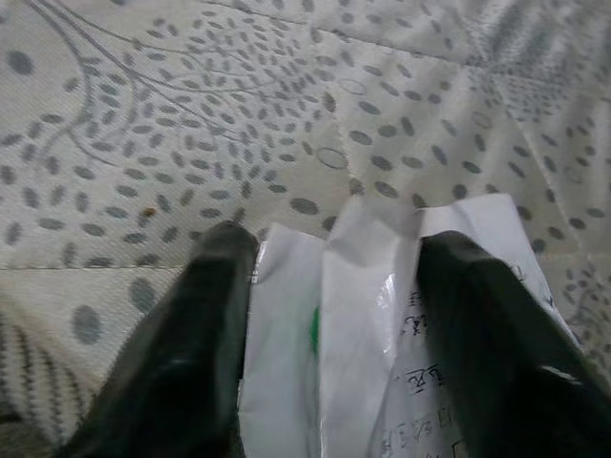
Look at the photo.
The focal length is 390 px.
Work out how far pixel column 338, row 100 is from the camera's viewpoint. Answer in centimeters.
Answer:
About 14.5 cm
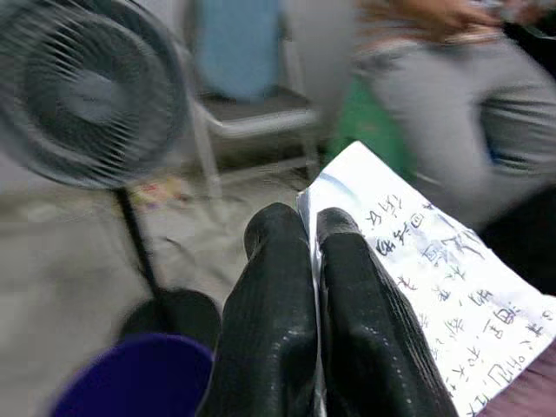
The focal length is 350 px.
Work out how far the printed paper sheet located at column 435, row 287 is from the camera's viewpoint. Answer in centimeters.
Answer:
About 10.8 cm
